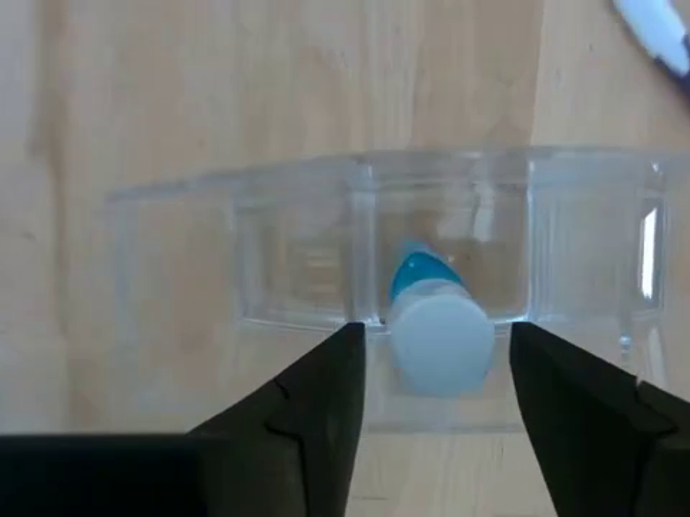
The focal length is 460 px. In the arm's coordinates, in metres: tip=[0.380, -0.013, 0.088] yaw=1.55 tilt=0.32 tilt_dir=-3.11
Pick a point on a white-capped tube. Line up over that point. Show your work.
White-capped tube: pixel (437, 333)
Where the gripper would land: (437, 338)
Gap right in the picture ~ 0.000 m
Gap up in the picture ~ 0.002 m
Picture right, in the arm's axes = (cos(yaw), sin(yaw)) = (cos(1.55), sin(1.55)) = (0.021, 1.000)
Picture up, in the arm's axes = (-sin(yaw), cos(yaw)) = (-1.000, 0.021)
Move = gap right * picture right + gap up * picture up = 0.000 * (0.021, 1.000) + 0.002 * (-1.000, 0.021) = (-0.002, 0.000) m
New position = tip + move = (0.380, -0.013) + (-0.002, 0.000) = (0.378, -0.013) m
Length of the move = sqrt((-0.002)**2 + 0.000**2) = 0.002 m
Lined up already (within 0.02 m)? 0.002 < 0.02, so yes
